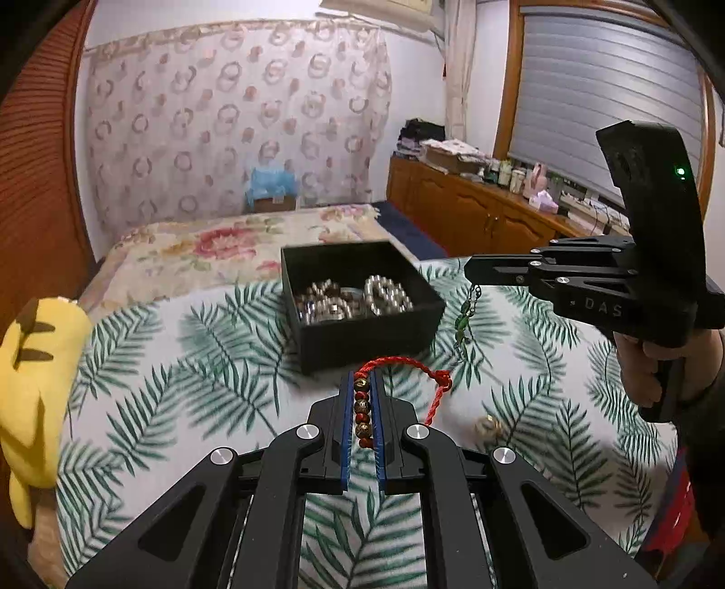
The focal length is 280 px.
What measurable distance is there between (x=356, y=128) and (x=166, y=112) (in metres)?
1.419

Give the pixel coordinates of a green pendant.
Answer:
(462, 324)

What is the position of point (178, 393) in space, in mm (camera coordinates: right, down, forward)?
(-156, 72, 192)

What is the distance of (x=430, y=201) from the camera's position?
183.6cm

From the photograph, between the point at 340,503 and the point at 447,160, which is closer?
the point at 340,503

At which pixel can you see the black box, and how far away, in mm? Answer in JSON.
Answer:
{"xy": [367, 335], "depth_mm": 224}

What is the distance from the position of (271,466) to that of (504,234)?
1583 mm

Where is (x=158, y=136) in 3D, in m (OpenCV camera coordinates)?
(-1.368, -1.159, 1.223)

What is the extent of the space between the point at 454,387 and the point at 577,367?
7.26 inches

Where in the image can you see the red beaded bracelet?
(362, 407)

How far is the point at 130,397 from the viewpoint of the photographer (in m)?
0.174

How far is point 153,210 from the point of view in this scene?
4.935 ft

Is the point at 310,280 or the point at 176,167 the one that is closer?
the point at 310,280

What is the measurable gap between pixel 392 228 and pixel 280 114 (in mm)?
1255

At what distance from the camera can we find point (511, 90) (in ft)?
4.307

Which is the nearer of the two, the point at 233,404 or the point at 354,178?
the point at 233,404

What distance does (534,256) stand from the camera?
15.3cm

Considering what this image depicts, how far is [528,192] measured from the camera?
1.359 m

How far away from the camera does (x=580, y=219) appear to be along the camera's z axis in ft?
3.980

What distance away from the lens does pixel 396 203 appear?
2.204 m
